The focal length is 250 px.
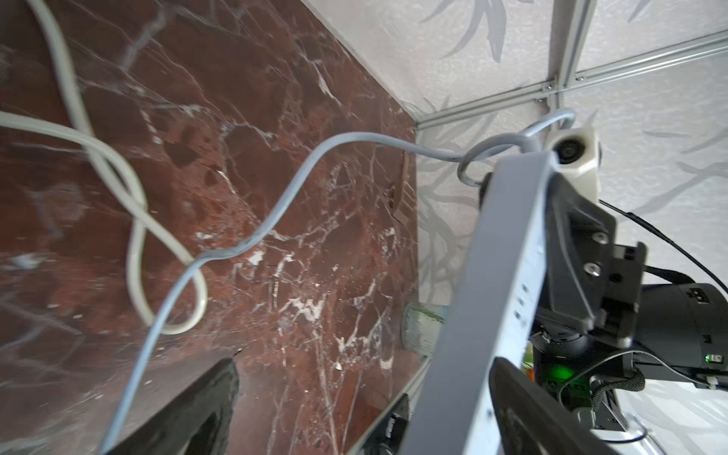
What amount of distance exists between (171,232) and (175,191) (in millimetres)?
37

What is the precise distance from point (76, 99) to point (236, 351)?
0.253m

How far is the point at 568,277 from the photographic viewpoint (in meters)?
0.138

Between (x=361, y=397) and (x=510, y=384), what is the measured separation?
50.1 cm

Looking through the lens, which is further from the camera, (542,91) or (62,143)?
(542,91)

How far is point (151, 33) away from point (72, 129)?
0.364 ft

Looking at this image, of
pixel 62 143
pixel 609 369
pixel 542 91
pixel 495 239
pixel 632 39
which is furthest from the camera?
pixel 542 91

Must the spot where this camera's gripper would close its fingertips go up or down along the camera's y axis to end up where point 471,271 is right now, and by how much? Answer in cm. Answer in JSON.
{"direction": "up", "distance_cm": 2.9}

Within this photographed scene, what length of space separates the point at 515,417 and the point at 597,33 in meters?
0.765

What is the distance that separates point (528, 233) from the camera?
0.397 feet

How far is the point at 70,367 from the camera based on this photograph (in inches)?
7.28

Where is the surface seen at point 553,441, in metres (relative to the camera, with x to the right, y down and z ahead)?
(0.047, 0.050, 0.063)

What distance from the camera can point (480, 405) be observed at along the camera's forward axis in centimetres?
10.3

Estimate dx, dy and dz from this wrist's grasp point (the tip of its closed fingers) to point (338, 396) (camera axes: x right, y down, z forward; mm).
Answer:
(-41, 225, 346)

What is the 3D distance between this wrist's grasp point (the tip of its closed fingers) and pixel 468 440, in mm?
51

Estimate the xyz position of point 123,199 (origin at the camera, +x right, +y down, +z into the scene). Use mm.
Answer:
(-194, -21, 206)

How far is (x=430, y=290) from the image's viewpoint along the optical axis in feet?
2.827

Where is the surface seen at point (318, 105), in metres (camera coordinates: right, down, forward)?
(-0.073, -0.188, 0.423)

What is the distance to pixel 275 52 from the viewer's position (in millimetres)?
351

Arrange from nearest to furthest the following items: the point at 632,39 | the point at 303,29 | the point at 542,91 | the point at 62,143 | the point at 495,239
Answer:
the point at 495,239, the point at 62,143, the point at 303,29, the point at 632,39, the point at 542,91

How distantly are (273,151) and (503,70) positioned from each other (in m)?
0.623

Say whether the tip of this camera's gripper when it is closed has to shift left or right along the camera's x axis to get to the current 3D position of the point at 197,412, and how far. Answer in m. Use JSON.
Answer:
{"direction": "left", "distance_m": 0.048}

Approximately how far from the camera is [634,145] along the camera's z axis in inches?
24.01

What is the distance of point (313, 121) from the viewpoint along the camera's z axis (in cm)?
41.1

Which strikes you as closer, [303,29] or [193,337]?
[193,337]

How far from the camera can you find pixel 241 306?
0.975 ft

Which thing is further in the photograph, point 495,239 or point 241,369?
point 241,369
